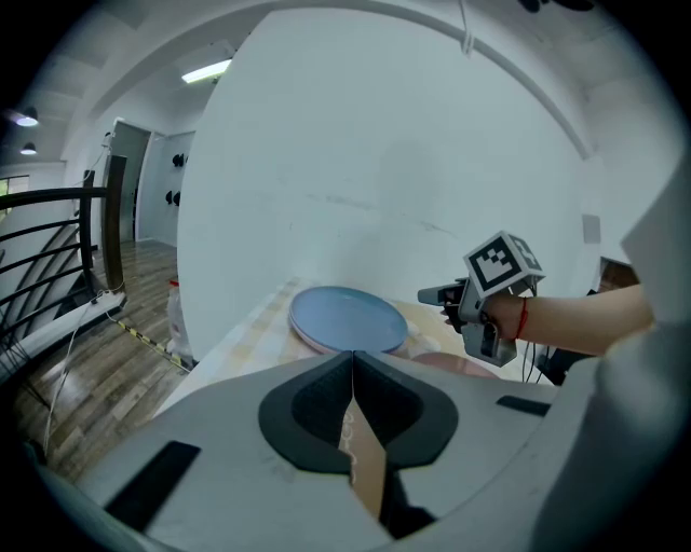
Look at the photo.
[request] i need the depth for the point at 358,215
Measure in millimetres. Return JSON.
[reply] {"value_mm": 506}
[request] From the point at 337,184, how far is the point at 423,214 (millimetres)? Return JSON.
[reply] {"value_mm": 301}
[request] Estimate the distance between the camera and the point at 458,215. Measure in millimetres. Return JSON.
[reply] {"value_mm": 502}
